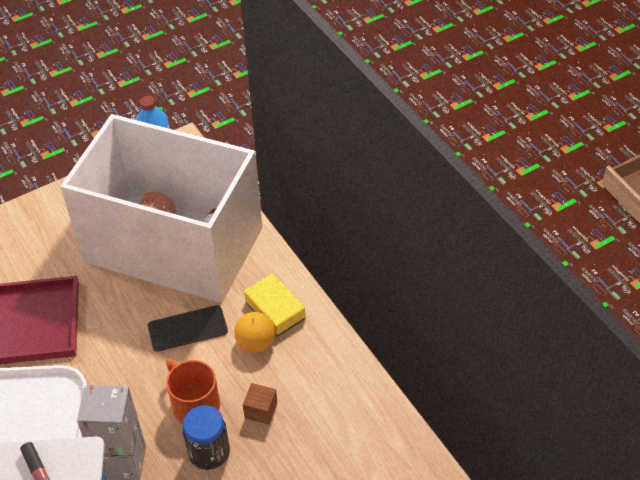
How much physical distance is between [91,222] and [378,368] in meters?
0.598

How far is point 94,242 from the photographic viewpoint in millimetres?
2136

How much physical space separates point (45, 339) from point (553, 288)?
0.961m

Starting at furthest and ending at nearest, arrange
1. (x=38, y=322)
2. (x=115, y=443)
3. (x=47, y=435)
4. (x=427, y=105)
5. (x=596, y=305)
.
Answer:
1. (x=427, y=105)
2. (x=38, y=322)
3. (x=47, y=435)
4. (x=115, y=443)
5. (x=596, y=305)

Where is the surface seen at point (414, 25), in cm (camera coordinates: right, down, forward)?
(33.7, -76.4, 399.0)

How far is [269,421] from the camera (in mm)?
1953

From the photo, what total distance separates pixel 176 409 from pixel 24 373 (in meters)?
0.309

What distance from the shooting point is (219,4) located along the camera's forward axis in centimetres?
409.6

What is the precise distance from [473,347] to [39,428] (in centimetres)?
78.2

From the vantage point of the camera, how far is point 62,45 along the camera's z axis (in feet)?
13.029

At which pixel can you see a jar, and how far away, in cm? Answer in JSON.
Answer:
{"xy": [206, 437], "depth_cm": 183.1}

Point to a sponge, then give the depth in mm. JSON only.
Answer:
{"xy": [275, 303], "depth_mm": 2081}

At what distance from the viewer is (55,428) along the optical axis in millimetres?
1961

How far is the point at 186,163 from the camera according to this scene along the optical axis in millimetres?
2171

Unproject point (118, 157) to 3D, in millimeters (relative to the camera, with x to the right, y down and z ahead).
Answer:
(-399, -163, 2215)

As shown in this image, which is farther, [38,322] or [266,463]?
[38,322]

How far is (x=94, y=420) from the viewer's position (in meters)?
1.750

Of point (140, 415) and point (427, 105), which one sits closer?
point (140, 415)

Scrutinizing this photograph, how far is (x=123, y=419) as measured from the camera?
1758 millimetres
